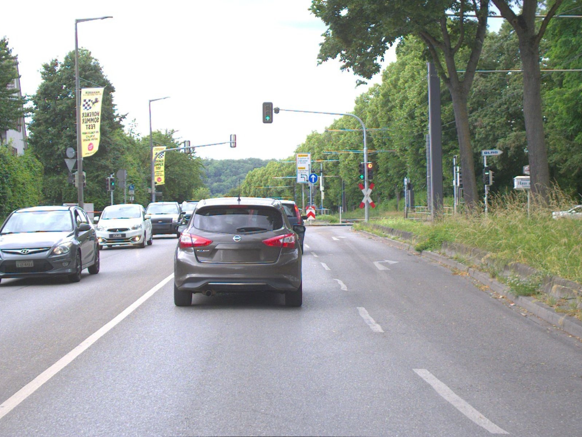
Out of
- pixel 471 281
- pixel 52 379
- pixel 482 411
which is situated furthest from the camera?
pixel 471 281

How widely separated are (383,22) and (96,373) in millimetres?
20321

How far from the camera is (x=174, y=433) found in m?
8.07

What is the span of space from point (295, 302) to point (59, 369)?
6134 millimetres

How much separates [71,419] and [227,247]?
7.86 meters

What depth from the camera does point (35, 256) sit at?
77.2ft

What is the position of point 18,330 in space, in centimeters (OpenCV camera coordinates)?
(-321, 131, 1465)

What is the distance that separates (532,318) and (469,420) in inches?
303

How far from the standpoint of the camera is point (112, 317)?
1577 centimetres

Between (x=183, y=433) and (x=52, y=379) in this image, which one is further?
(x=52, y=379)

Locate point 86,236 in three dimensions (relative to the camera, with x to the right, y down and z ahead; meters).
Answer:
(-4.04, 0.35, 24.47)

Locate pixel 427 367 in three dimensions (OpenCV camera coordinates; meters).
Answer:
(1.23, 1.34, 11.26)

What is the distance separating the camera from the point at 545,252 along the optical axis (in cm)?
2142

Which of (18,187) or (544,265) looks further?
(18,187)

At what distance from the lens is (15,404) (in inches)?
360

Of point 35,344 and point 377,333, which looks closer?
point 35,344

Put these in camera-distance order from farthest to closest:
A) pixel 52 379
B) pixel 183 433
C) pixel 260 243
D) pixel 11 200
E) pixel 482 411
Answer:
pixel 11 200
pixel 260 243
pixel 52 379
pixel 482 411
pixel 183 433

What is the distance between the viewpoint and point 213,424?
824 cm

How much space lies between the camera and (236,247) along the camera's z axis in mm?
16308

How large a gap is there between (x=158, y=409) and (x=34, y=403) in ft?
3.21

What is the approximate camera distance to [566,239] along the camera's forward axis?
20908 millimetres

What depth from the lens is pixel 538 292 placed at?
17.8 m

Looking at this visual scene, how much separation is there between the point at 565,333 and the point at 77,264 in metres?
12.0
